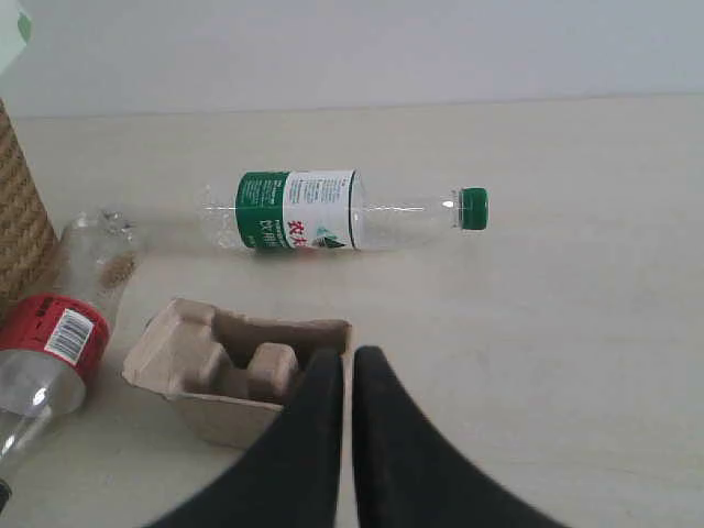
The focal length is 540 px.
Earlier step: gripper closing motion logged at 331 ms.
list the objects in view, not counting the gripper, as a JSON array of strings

["clear plastic bottle with green and white label", "clear plastic bottle with red label", "molded cardboard tray", "brown woven item at the left edge"]

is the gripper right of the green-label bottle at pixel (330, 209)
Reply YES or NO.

YES

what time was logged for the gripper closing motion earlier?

The gripper closing motion was logged at 331 ms.

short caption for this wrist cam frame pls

Gripper over empty bottles and a cardboard tray

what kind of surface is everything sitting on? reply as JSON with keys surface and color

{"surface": "flat tabletop", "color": "pale beige"}

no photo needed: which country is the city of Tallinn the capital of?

Estonia

